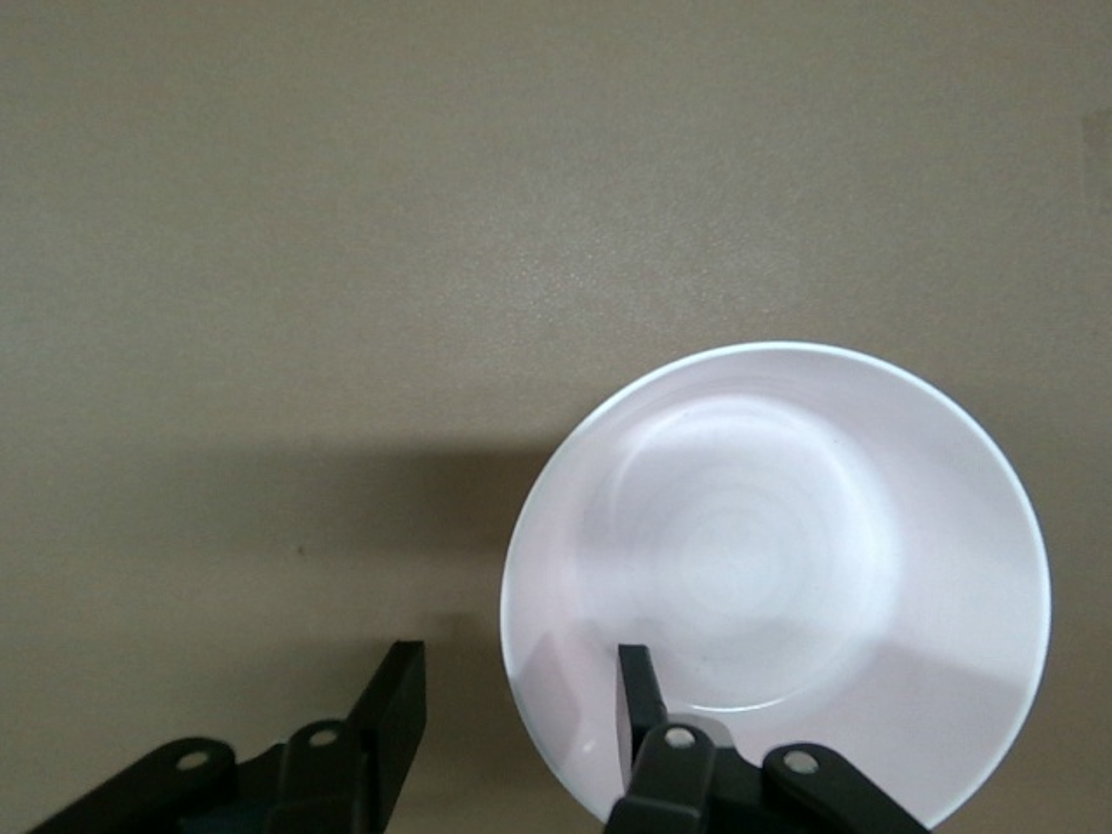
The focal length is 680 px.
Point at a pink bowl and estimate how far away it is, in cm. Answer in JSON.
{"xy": [782, 556], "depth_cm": 18.7}
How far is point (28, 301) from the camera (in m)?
0.186
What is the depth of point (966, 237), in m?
0.184
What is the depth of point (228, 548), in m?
0.189
